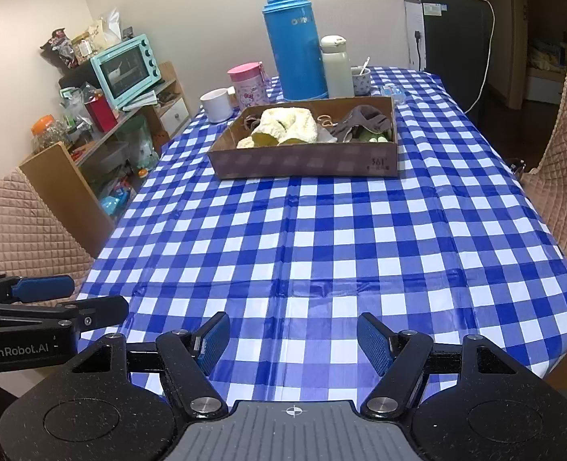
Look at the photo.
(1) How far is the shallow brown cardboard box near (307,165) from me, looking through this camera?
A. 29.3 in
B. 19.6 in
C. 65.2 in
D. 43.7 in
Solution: B. 19.6 in
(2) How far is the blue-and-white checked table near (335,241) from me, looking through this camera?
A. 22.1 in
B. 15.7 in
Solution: B. 15.7 in
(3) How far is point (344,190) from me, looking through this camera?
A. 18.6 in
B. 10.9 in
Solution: A. 18.6 in
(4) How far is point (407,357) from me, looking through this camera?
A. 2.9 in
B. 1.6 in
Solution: A. 2.9 in
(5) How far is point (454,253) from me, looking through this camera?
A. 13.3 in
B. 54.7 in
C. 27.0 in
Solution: A. 13.3 in
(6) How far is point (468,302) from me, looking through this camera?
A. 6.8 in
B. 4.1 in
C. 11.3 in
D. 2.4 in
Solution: C. 11.3 in
